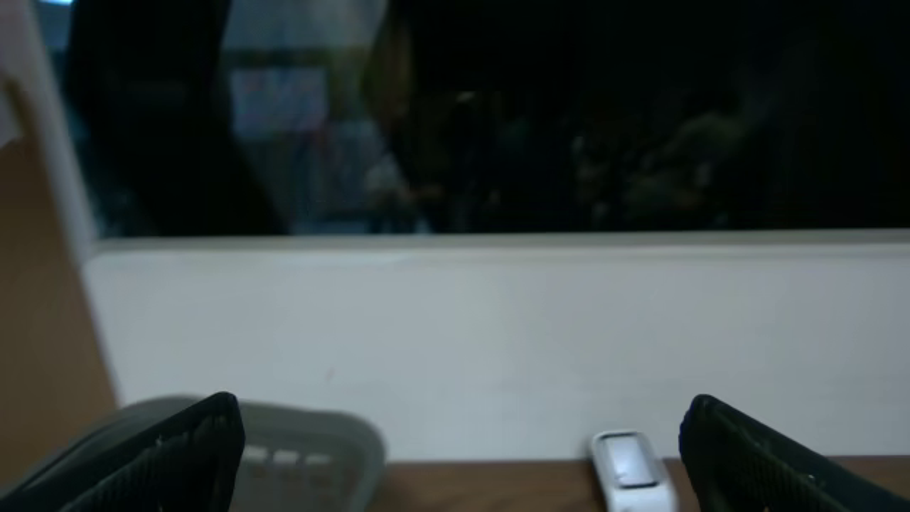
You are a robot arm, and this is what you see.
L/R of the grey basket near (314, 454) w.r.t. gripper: Left.
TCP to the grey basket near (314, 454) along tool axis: 246 mm.
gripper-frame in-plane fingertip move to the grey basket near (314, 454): Left 139 mm; down 298 mm.
